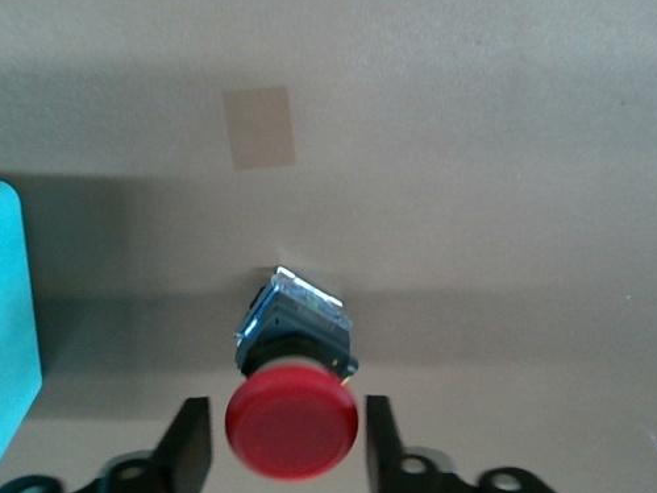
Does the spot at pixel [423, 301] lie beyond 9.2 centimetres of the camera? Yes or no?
Yes

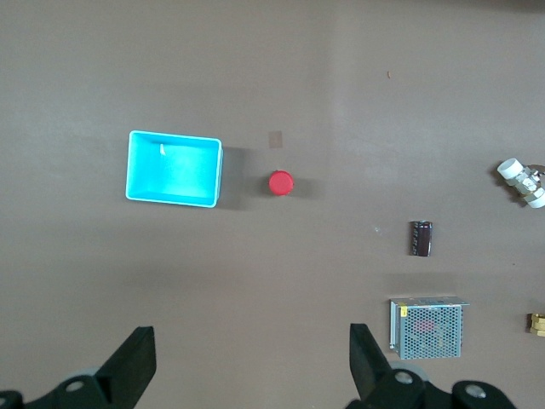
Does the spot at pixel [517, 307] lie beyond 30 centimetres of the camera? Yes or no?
Yes

